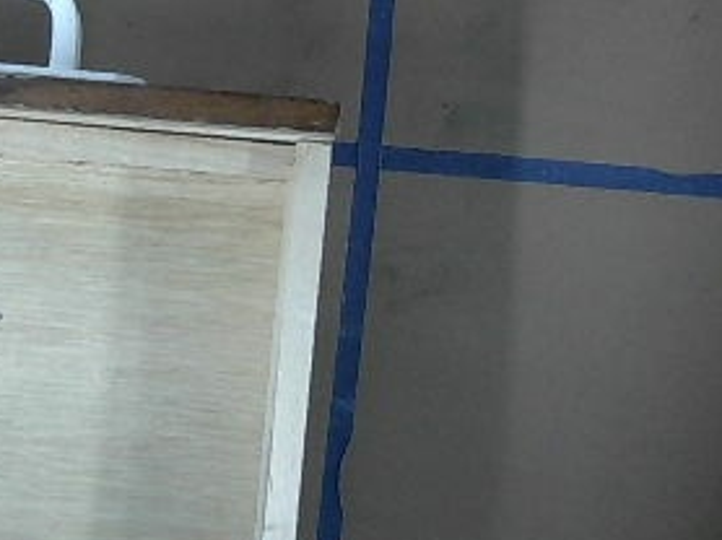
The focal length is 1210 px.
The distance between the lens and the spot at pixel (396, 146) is 48.4 centimeters.
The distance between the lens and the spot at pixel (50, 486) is 37.6 centimeters.
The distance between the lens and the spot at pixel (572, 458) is 51.5 centimeters.
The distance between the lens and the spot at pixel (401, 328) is 49.9 centimeters.
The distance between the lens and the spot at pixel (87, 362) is 37.5 centimeters.
